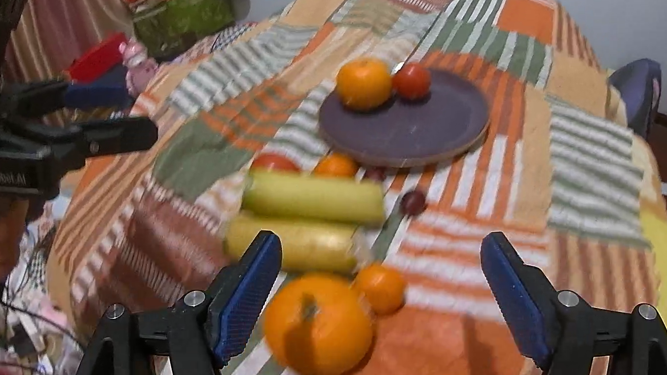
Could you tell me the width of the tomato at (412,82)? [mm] 45mm.
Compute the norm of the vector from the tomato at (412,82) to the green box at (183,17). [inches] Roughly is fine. 56in.
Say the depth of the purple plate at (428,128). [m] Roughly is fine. 0.33m.
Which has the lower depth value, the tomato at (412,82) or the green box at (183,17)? The tomato.
